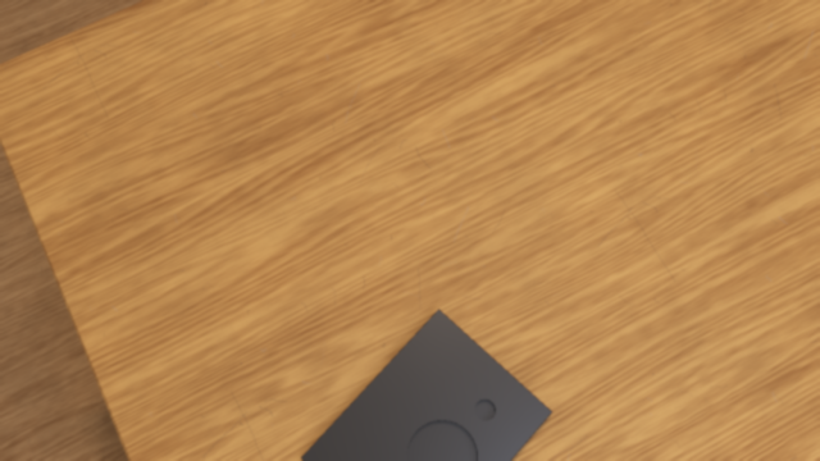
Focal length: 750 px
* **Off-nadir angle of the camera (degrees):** 16 degrees
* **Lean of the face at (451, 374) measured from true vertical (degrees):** 90 degrees
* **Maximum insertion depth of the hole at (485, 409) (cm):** 0.4 centimetres
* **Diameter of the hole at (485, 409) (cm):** 1.3 centimetres
